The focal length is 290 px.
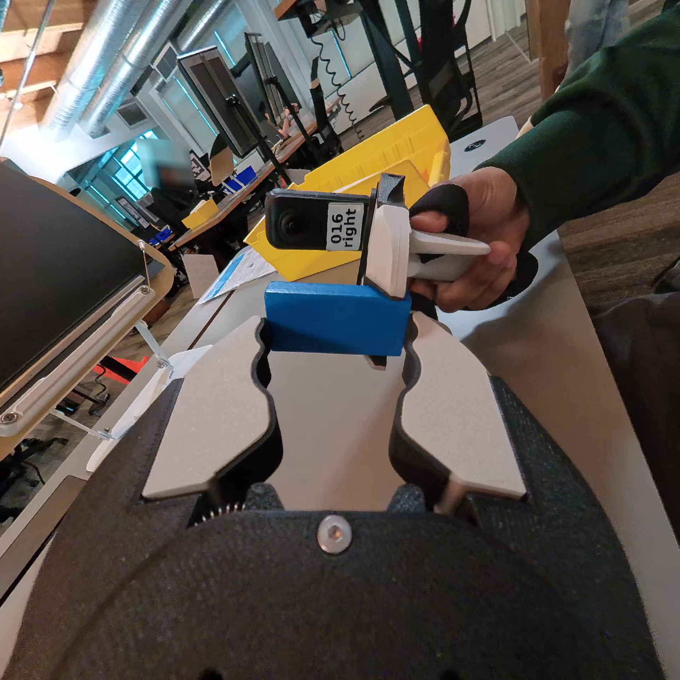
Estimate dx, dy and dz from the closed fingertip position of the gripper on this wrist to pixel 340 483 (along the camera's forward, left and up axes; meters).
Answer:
(0.068, -0.002, -0.116)

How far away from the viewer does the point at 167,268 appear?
0.43 metres

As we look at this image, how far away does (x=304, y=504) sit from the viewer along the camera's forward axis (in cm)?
21.5

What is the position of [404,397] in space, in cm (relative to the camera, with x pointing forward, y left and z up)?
(8.4, -1.9, -1.7)

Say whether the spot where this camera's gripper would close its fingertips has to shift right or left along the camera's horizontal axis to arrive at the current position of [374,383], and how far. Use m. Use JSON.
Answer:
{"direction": "right", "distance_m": 0.033}

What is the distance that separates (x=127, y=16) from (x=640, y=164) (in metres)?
6.17

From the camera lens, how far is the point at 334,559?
1.85 inches

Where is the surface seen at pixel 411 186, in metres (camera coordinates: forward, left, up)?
(0.325, -0.081, 0.174)

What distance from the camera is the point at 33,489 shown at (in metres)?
2.34

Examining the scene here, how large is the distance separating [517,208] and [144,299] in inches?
17.13

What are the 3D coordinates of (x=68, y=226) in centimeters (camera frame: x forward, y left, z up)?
(37.0, 35.2, 14.8)

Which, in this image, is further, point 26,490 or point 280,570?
point 26,490

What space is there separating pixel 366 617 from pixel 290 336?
9.9cm

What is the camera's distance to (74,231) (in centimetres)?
37.1

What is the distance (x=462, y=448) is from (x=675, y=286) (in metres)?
0.35

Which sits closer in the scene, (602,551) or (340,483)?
(602,551)

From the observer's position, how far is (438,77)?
167.6cm

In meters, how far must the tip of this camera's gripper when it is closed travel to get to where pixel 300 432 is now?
0.16

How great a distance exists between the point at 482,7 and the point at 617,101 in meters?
6.23

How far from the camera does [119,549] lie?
0.169 feet

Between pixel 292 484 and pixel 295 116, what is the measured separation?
1.72 m

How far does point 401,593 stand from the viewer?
0.142 feet

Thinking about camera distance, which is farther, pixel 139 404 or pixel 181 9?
pixel 181 9

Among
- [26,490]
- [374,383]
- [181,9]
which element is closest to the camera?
[374,383]

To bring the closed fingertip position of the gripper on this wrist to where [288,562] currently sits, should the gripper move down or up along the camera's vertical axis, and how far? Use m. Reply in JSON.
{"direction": "down", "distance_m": 0.046}

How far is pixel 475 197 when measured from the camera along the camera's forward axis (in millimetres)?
185

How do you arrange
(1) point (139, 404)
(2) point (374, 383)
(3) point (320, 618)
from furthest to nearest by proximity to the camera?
(1) point (139, 404), (2) point (374, 383), (3) point (320, 618)
